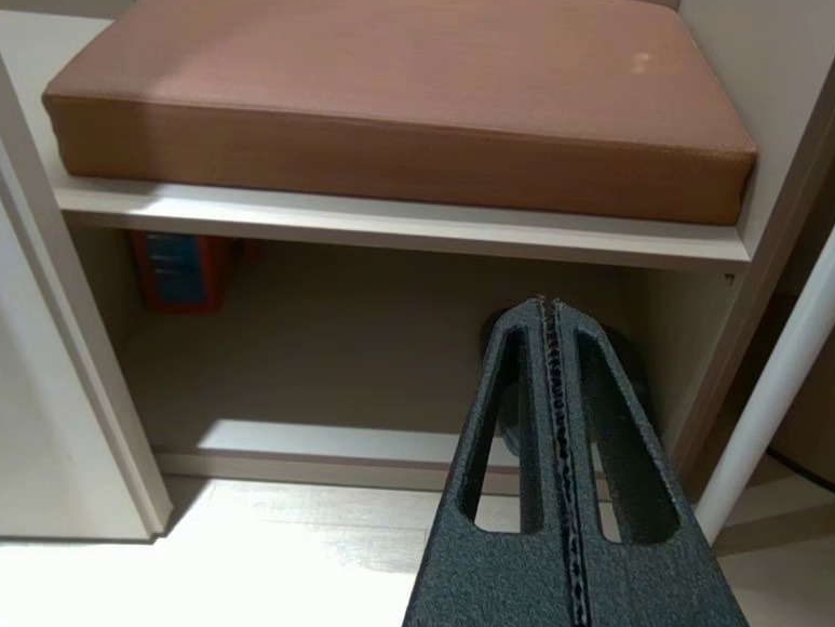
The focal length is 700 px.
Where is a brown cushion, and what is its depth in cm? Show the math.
Location: (348, 82)
Edges: (71, 62), (734, 112)
Apparent size = sqrt((734 - 71)**2 + (112 - 62)**2) = 665 px
True size ~ 65.7 cm
Distance from the camera = focal length * true size / apparent size = 700 * 65.7 / 665 = 69.2 cm
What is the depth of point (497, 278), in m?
1.185
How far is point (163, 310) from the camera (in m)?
1.086
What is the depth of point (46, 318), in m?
0.634
